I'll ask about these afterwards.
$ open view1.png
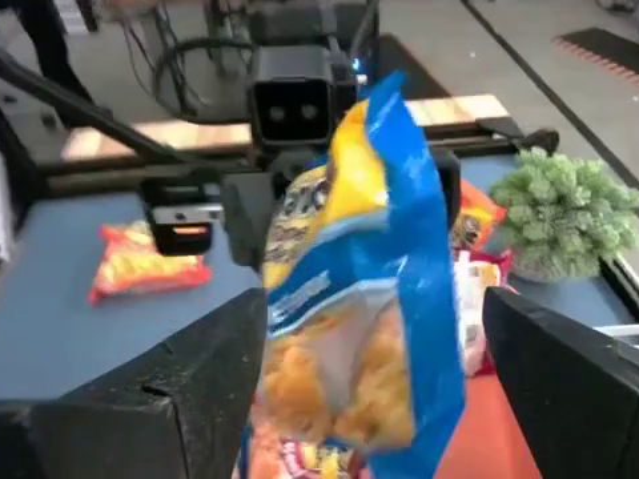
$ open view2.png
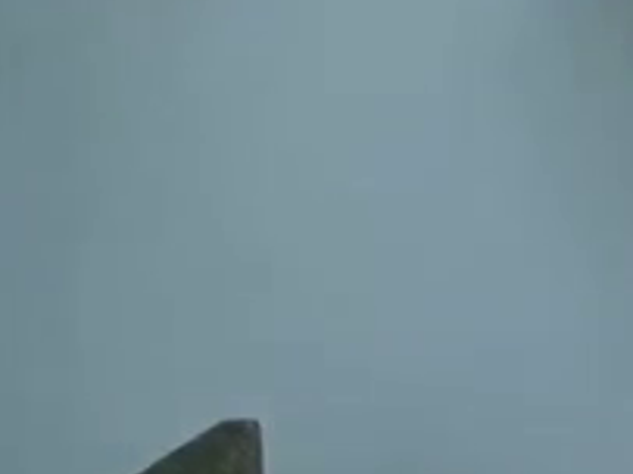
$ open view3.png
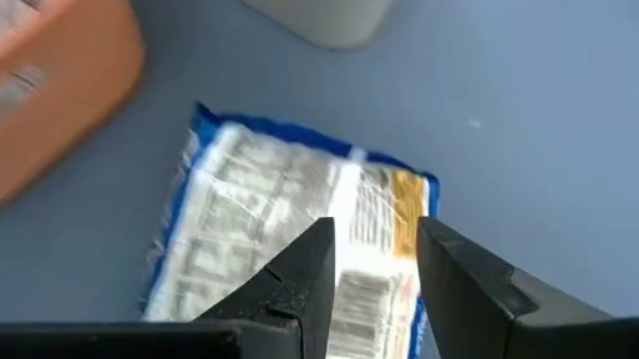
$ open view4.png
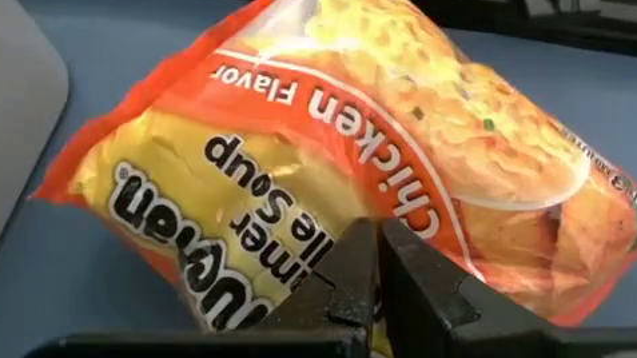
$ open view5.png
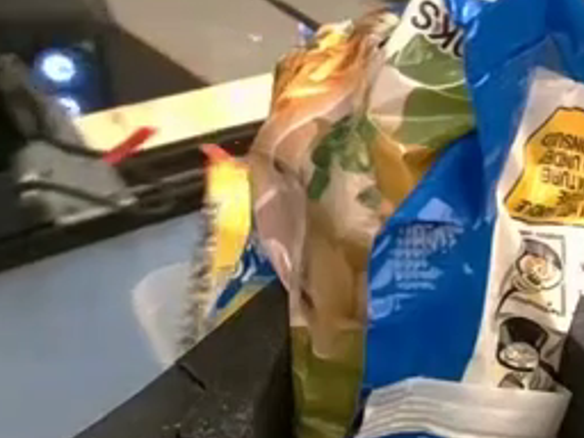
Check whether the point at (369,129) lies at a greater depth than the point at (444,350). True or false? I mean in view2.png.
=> True
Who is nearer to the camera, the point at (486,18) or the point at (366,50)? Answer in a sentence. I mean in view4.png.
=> Of the point at (486,18) and the point at (366,50), the one in front from the camera's view is the point at (366,50).
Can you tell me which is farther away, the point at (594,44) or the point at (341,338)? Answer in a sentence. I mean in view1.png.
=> Of the two, the point at (594,44) and the point at (341,338), the farther is the point at (594,44).
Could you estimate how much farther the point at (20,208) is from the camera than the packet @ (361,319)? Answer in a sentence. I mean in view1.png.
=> Compared with the packet @ (361,319), the point at (20,208) is farther from the lens by 51.1 centimeters.
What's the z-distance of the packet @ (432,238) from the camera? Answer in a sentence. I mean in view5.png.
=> The camera sees the packet @ (432,238) at a depth of 7.2 centimeters.
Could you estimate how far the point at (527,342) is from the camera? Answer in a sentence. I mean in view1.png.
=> From the lens, the point at (527,342) is about 8.3 centimeters away.
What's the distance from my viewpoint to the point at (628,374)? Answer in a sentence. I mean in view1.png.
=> Relative to the camera, the point at (628,374) sits at a depth of 6.1 centimeters.
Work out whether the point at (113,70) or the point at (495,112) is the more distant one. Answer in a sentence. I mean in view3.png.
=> From the camera's viewpoint, the farther of the point at (113,70) and the point at (495,112) is the point at (495,112).
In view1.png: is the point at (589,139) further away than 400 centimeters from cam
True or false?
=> False
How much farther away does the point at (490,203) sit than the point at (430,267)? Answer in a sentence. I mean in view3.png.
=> The distance from the camera to the point at (490,203) minus the distance to the point at (430,267) comes out to 10.1 centimeters.
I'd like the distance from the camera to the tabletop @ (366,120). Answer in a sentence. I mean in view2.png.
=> Seen from the camera, the tabletop @ (366,120) lies at a depth of 37.2 centimeters.
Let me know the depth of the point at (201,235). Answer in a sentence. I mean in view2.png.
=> The range from the camera to the point at (201,235) is 37.5 centimeters.
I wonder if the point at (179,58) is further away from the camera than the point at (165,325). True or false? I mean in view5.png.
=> True
